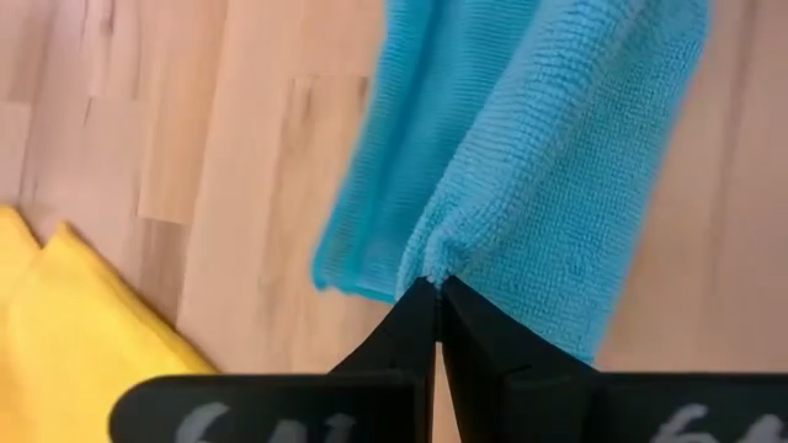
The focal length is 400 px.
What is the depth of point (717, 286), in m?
0.133
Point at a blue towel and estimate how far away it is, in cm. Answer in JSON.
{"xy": [530, 86], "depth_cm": 12.6}
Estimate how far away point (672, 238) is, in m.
0.137
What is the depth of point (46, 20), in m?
0.240
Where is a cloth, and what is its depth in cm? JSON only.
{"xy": [89, 343], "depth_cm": 20.4}
